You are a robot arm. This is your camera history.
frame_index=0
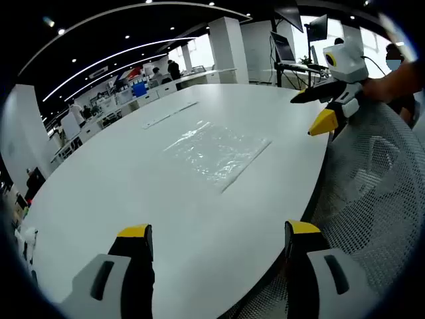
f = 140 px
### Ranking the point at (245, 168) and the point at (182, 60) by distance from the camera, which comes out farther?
The point at (182, 60).

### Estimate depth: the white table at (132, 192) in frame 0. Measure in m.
Around 0.24 m.

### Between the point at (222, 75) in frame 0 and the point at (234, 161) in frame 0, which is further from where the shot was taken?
The point at (222, 75) in frame 0.

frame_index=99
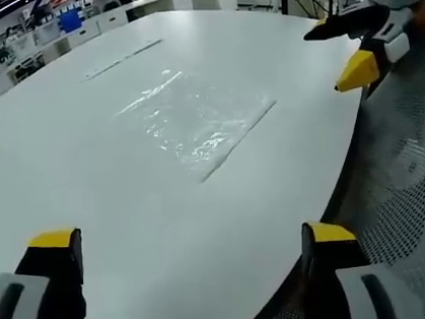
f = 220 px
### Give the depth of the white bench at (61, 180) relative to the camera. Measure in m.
Around 0.24 m.

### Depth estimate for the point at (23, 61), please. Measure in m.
Around 1.33 m.

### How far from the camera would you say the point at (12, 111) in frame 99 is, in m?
Around 0.45 m.

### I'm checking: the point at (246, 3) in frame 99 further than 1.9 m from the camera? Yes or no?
Yes.

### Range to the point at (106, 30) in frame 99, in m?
Around 1.93 m.

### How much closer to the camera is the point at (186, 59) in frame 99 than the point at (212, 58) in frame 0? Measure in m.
3.96 m.

